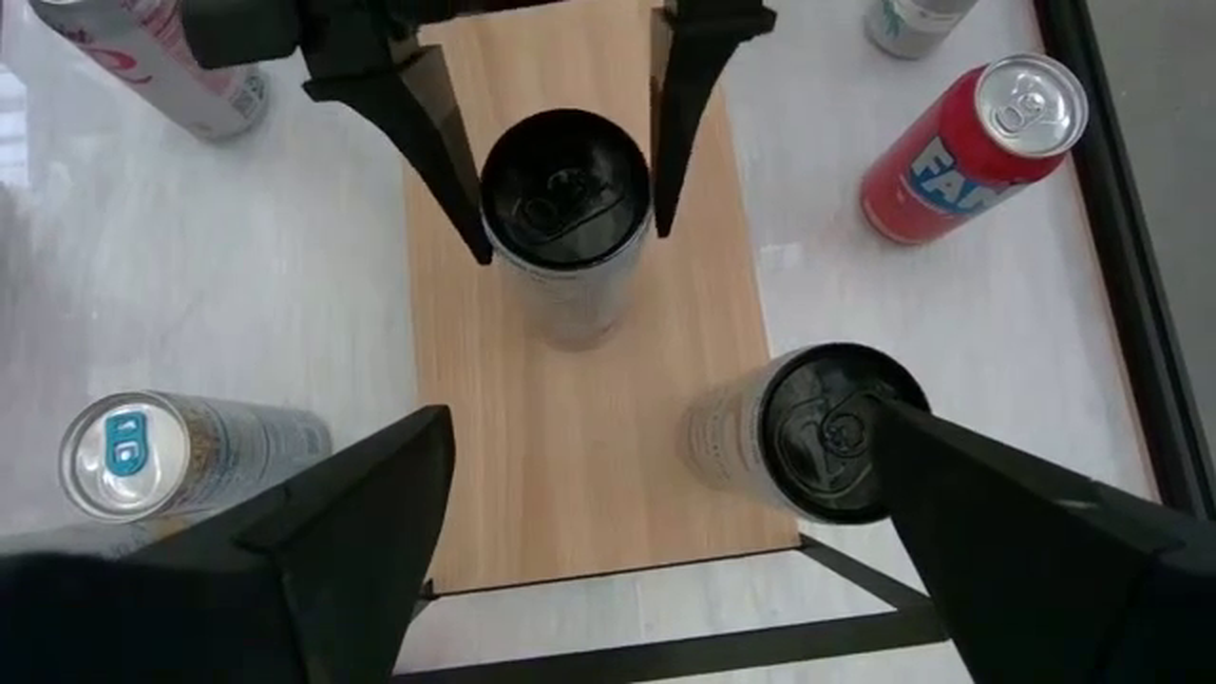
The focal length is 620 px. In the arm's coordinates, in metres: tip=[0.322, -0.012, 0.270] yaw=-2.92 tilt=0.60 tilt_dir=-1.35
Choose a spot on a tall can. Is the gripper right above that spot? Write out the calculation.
Tall can: at (124, 31)
Spot straight below the gripper: (631, 475)
Offset right in the picture ≈ -0.252 m
Offset up in the picture ≈ 0.211 m
Picture right, in the arm's axes = (cos(yaw), sin(yaw)) = (cos(-2.92), sin(-2.92)) = (-0.976, -0.220)
Picture up, in the arm's axes = (-sin(yaw), cos(yaw)) = (0.220, -0.976)
Move = offset right × picture right + offset up × picture up = -0.252 × (-0.976, -0.220) + 0.211 × (0.220, -0.976) = (0.292, -0.150) m
Goal = tip + move = (0.322, -0.012) + (0.292, -0.150) = (0.614, -0.162) m
Length of the move = √(0.292² + (-0.150)²) = 0.328 m
Lined up (within 0.02 m)? 0.328 ≥ 0.02, so no
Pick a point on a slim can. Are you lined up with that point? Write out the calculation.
Slim can: at (779, 447)
Spot straight below the gripper: (631, 475)
Offset right in the picture ≈ 0.041 m
Offset up in the picture ≈ 0.004 m
Picture right, in the arm's axes = (cos(yaw), sin(yaw)) = (cos(-2.92), sin(-2.92)) = (-0.976, -0.220)
Picture up, in the arm's axes = (-sin(yaw), cos(yaw)) = (0.220, -0.976)
Move = offset right × picture right + offset up × picture up = 0.041 × (-0.976, -0.220) + 0.004 × (0.220, -0.976) = (-0.039, -0.013) m
Goal = tip + move = (0.322, -0.012) + (-0.039, -0.013) = (0.283, -0.025) m
Length of the move = √((-0.039)² + (-0.013)²) = 0.041 m
Lined up (within 0.02 m)? 0.041 ≥ 0.02, so no
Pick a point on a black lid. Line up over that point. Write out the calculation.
Black lid: at (817, 455)
Spot straight below the gripper: (631, 475)
Offset right in the picture ≈ 0.052 m
Offset up in the picture ≈ 0.003 m
Picture right, in the arm's axes = (cos(yaw), sin(yaw)) = (cos(-2.92), sin(-2.92)) = (-0.976, -0.220)
Picture up, in the arm's axes = (-sin(yaw), cos(yaw)) = (0.220, -0.976)
Move = offset right × picture right + offset up × picture up = 0.052 × (-0.976, -0.220) + 0.003 × (0.220, -0.976) = (-0.050, -0.014) m
Goal = tip + move = (0.322, -0.012) + (-0.050, -0.014) = (0.272, -0.026) m
Length of the move = √((-0.050)² + (-0.014)²) = 0.052 m
Already lined up (within 0.02 m)? 0.052 ≥ 0.02, so no
